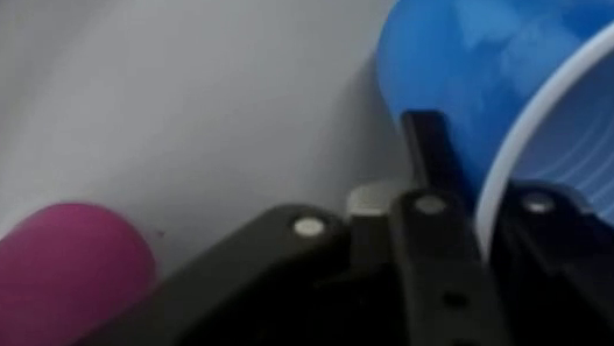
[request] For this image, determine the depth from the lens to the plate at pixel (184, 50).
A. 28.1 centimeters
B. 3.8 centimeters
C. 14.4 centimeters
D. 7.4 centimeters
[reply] A
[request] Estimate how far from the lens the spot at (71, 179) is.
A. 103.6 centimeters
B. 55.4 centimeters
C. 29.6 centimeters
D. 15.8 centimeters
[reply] C
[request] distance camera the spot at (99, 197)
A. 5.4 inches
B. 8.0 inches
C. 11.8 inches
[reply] C
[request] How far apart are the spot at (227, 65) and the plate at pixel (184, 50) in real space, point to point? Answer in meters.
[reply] 0.015 meters
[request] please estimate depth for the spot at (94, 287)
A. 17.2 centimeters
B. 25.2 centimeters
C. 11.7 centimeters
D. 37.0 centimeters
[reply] B
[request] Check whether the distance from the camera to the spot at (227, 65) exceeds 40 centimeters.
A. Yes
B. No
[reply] B
